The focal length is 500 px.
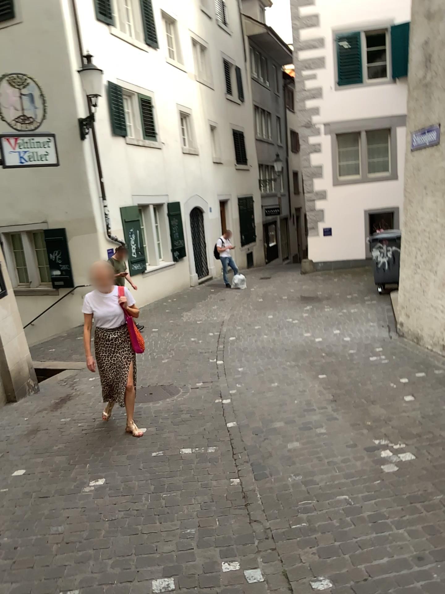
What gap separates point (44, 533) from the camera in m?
2.90

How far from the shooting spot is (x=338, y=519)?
2762 mm

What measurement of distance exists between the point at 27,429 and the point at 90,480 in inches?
63.0

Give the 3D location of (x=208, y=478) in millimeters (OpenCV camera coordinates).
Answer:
(-104, 1286, 3488)

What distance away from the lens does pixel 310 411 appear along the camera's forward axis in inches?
181

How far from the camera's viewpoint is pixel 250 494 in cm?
319

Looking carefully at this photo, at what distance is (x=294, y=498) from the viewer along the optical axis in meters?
3.06

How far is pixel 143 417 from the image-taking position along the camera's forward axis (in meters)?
4.86

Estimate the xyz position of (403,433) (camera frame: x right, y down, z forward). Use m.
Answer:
(1.38, 1.06, 3.80)

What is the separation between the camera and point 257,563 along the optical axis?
2469 millimetres

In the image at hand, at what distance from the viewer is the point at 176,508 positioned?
308cm

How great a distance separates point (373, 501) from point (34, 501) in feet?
7.20

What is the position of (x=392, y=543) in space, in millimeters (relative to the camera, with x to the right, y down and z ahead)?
(846, 1244, 2488)

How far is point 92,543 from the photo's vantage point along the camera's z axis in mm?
2758
